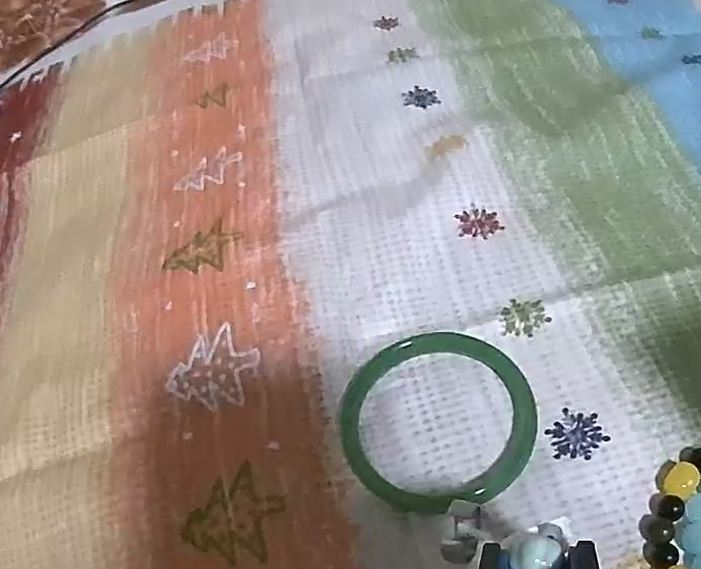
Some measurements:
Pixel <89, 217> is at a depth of 13.6 inches.
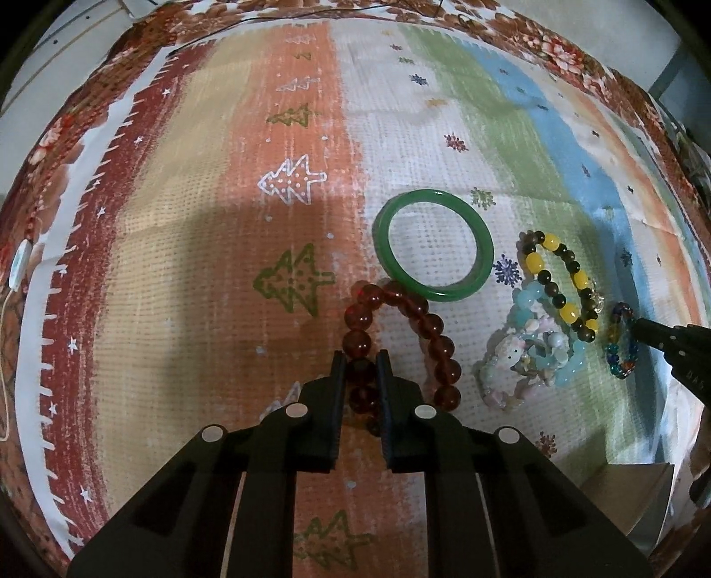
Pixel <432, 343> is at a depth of 5.2 inches.
